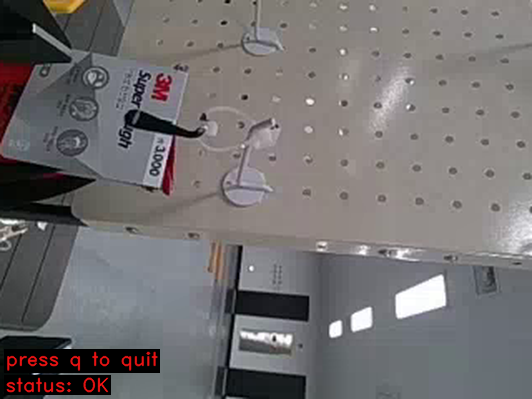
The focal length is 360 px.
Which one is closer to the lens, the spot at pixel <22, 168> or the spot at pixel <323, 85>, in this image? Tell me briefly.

The spot at pixel <22, 168>, by the look of it.

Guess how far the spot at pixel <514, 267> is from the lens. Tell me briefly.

The depth is 11 in.

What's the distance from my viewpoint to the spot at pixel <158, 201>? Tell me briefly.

Looks like 11 in.

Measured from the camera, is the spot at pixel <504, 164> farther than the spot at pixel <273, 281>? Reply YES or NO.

NO.

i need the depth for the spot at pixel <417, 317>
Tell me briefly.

Looks like 101 in.

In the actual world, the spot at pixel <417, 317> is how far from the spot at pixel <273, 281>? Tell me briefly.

My estimate is 45 in.

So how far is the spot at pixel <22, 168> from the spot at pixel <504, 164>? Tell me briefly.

Looks like 13 in.

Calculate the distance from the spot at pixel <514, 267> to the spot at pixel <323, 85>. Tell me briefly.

It comes to 8 in.

